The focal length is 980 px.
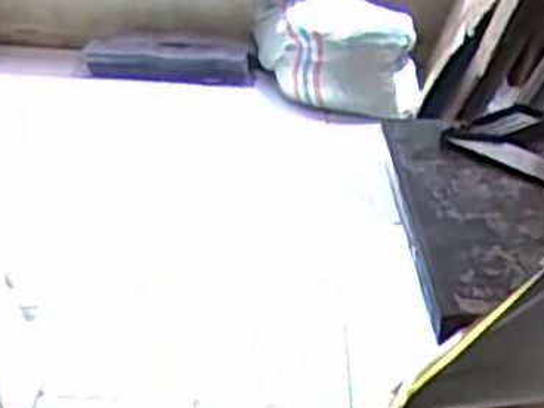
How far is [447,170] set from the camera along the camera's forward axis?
2.715 ft

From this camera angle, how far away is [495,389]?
0.522m

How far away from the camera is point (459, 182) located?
31.90 inches

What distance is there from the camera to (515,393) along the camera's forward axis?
514 millimetres

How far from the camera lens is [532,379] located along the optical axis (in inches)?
20.90

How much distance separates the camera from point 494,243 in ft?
2.315

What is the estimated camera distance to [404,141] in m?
0.878

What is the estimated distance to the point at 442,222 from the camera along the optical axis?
747 mm

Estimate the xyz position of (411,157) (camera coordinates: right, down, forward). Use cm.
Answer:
(12.2, -4.1, 85.1)

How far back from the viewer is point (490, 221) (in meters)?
0.743
